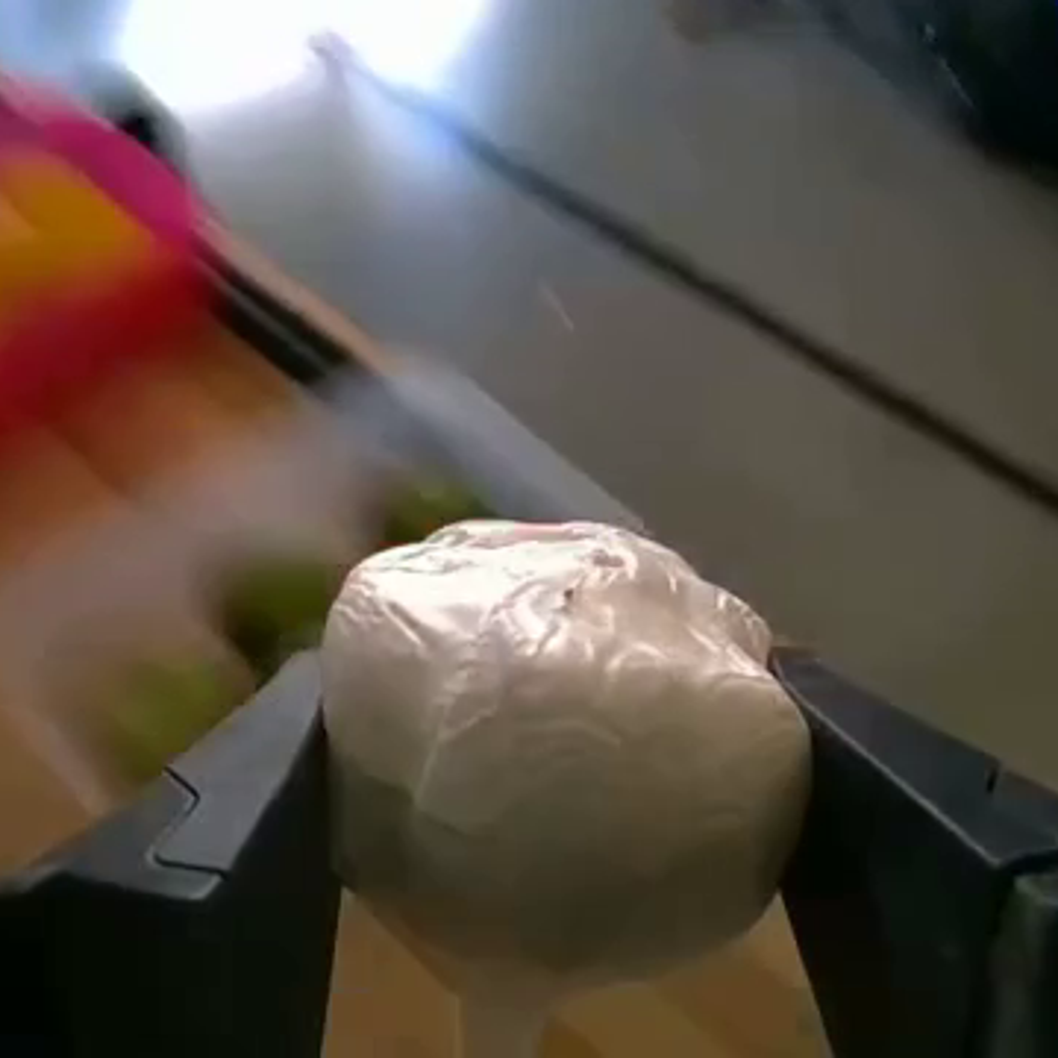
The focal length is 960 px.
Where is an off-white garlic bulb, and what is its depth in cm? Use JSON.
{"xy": [568, 733], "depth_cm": 8.0}
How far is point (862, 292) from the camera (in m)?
2.019
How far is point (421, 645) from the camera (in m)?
0.088
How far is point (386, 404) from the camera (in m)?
0.428
